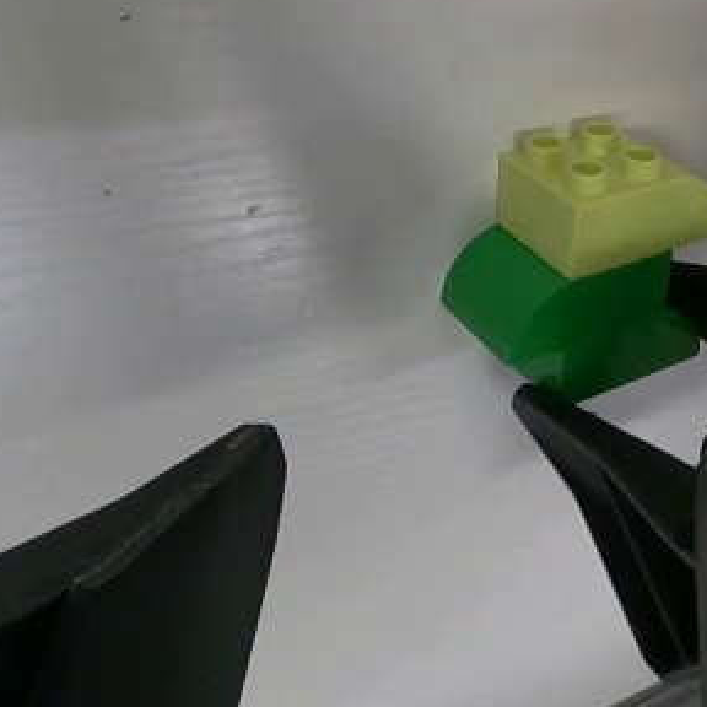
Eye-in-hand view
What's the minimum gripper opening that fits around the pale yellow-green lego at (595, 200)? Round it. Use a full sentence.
Edge to edge, the pale yellow-green lego at (595, 200) spans 4 centimeters.
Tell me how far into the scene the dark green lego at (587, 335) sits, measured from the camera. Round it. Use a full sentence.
The range from the camera to the dark green lego at (587, 335) is 24 centimeters.
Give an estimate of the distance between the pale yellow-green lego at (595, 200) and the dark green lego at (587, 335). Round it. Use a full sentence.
The Euclidean distance from the pale yellow-green lego at (595, 200) to the dark green lego at (587, 335) measures 4 centimeters.
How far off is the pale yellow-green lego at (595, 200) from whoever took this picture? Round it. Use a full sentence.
Along the camera's viewing axis, the pale yellow-green lego at (595, 200) is 22 centimeters out.
